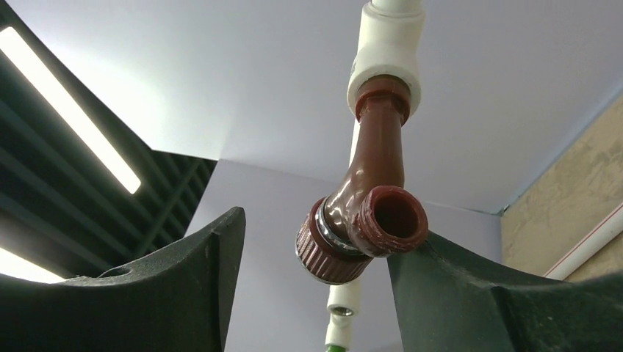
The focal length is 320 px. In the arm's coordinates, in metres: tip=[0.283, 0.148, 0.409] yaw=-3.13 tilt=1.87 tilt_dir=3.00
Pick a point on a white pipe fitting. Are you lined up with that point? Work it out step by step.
White pipe fitting: at (386, 51)
Where the gripper would land if it went straight down: (316, 214)
Offset right in the image ≈ 0.064 m
Offset up in the image ≈ -0.055 m (measured in the arm's xy plane; from this camera angle, the point appears above the landing spot)
Image right, in the arm's axes = (cos(yaw), sin(yaw)) = (cos(-3.13), sin(-3.13)) = (-1.000, -0.012)
Image up, in the arm's axes = (-sin(yaw), cos(yaw)) = (0.012, -1.000)
Move = offset right * image right + offset up * image up = 0.064 * (-1.000, -0.012) + (-0.055) * (0.012, -1.000) = (-0.065, 0.054) m
Target = tip + move = (0.283, 0.148) + (-0.065, 0.054) = (0.218, 0.202) m
Length of the move = sqrt((-0.065)^2 + 0.054^2) = 0.085 m
Lined up (within 0.02 m)? 0.085 >= 0.02, so no
